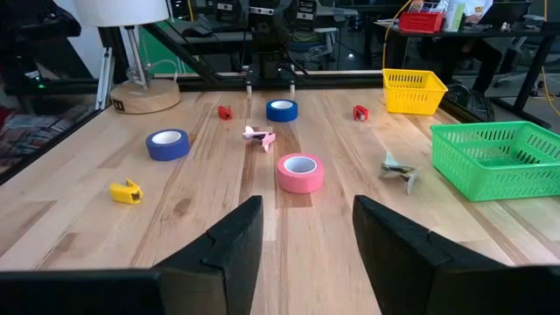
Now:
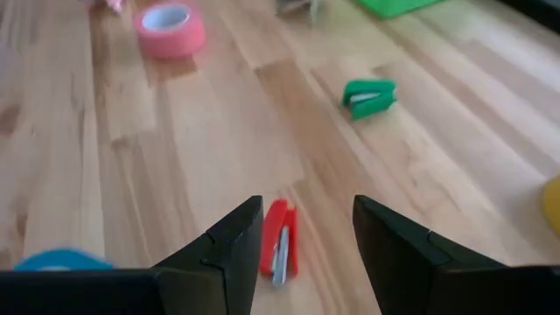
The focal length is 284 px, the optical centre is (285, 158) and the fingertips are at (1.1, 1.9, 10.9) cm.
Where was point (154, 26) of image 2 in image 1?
[290, 168]
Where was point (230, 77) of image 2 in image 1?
[335, 217]
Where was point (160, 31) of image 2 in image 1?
[292, 172]
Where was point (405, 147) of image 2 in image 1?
out of view
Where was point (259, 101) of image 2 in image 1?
[354, 242]
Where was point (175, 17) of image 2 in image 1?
[305, 167]
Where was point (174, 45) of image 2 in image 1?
[299, 184]
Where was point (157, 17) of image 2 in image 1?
[294, 164]
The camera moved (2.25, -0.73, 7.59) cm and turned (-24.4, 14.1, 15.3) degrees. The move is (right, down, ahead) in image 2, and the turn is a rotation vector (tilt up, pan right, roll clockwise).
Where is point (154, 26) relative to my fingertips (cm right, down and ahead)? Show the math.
Same point in image 1: (290, 168)
Lens distortion: small
Without the rotation = (290, 168) rotated by (24.4, -14.1, -15.3) degrees = (201, 49)
Disparity in x = 201 - 154 = 47 px
Pixels from centre = 201 - 285 = -84 px
Depth = (focal length × move right - pixels from centre × move ahead) / disparity = (284 × 2.25 - (-84) × 7.59) / 47 = (639 - (-637.56)) / 47 = 1276.56 / 47 = 27.2 cm
Right of the camera ≈ -12.7 cm
Down from the camera ≈ -12.7 cm
From the fingertips = (right, down, depth) - fingertips = (-12.7, -12.7, 27.2) - (1.1, 1.9, 10.9) = (-13.8, -14.6, 16.3) cm
If I closed now, would that point be between the fingertips? no
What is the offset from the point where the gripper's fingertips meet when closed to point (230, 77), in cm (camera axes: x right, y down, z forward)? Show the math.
Same point in image 1: (335, 217)
Lens distortion: small
Without the rotation = (335, 217) rotated by (24.4, -14.1, -15.3) degrees = (262, 89)
Disparity in x = 262 - 230 = 32 px
Pixels from centre = 262 - 285 = -23 px
Depth = (focal length × move right - pixels from centre × move ahead) / disparity = (284 × 2.25 - (-23) × 7.59) / 32 = (639 - (-174.57)) / 32 = 813.57 / 32 = 25.4 cm
Right of the camera = (x - centre x) × depth / focal length = (230 - 285) × 25.4 / 284 = -4.9 cm
Down from the camera = (y - centre y) × depth / focal length = (77 - 158) × 25.4 / 284 = -7.2 cm
From the fingertips = (right, down, depth) - fingertips = (-4.9, -7.2, 25.4) - (1.1, 1.9, 10.9) = (-6.0, -9.1, 14.5) cm
If I closed now, would that point be between the fingertips? no
